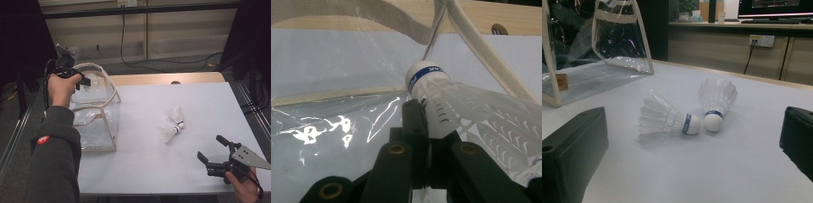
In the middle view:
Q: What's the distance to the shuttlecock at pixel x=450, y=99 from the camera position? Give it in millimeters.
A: 107 mm
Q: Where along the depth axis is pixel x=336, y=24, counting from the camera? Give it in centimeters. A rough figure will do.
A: 32 cm
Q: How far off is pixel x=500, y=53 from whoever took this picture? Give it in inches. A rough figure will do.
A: 17 in
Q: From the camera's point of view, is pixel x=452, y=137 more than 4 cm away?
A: yep
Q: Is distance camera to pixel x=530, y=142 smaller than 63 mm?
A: nope
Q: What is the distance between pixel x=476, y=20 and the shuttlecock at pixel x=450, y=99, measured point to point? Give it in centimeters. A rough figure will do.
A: 42 cm
